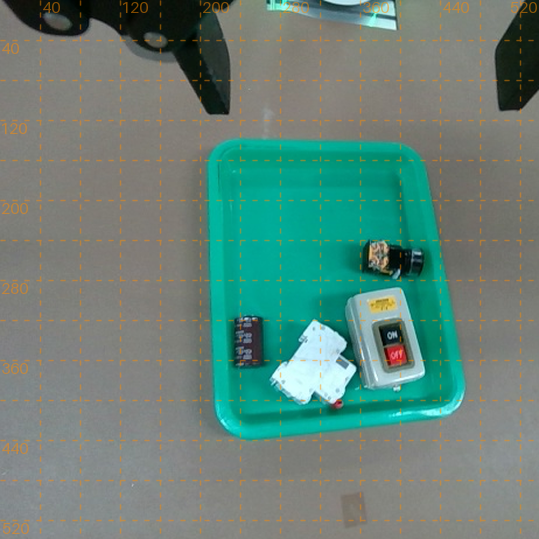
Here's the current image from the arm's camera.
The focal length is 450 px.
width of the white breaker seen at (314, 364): 61 mm
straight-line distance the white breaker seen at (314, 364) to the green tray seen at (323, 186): 227 mm
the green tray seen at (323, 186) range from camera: 561 mm
